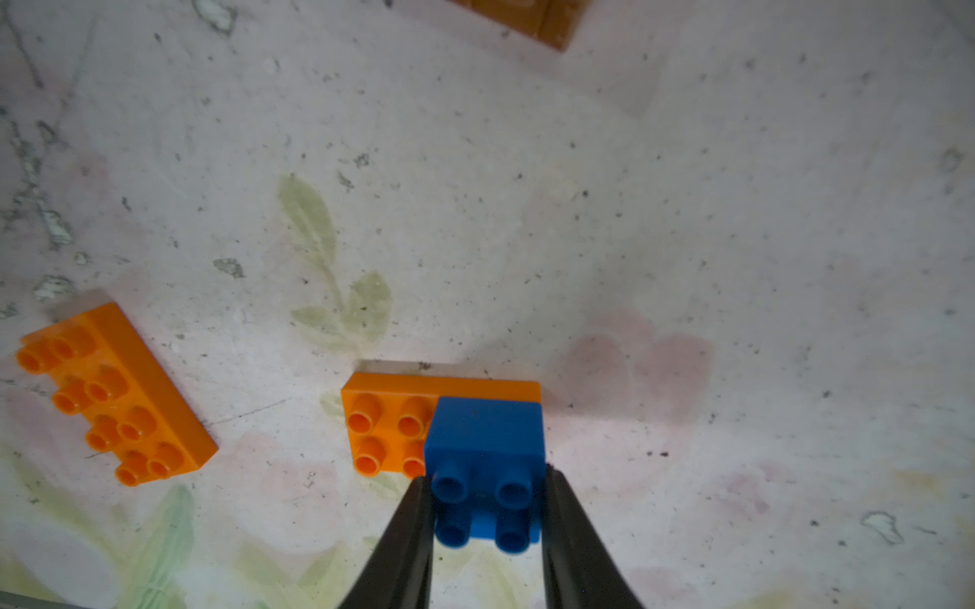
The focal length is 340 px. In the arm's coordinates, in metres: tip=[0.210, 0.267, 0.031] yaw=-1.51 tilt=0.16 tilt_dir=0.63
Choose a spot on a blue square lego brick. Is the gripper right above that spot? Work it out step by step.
Blue square lego brick: pixel (486, 447)
Where the gripper would land: (484, 492)
Gap right in the image ≈ 0.001 m
Gap up in the image ≈ 0.018 m
Image right, in the arm's axes = (cos(yaw), sin(yaw)) = (cos(-1.51), sin(-1.51)) = (0.061, -0.998)
Image up, in the arm's axes = (-sin(yaw), cos(yaw)) = (0.998, 0.061)
Move = gap right × image right + gap up × image up = 0.001 × (0.061, -0.998) + 0.018 × (0.998, 0.061) = (0.018, 0.000) m
Target = tip + move = (0.210, 0.267) + (0.018, 0.000) = (0.228, 0.267) m
Length of the move = √(0.018² + 0.000²) = 0.018 m
Lined up (within 0.02 m)? 0.018 < 0.02, so yes
